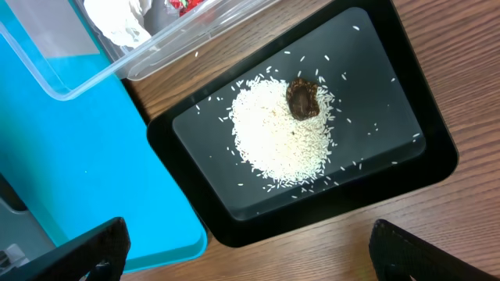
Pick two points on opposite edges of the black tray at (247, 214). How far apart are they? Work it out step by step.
True span: about 19.3 cm
Opposite edges: (260, 49), (333, 215)
Apparent span = sqrt((333 - 260)^2 + (215 - 49)^2) = 181 px
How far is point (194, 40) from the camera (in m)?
0.275
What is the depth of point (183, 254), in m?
0.387
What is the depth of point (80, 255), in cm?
7.0
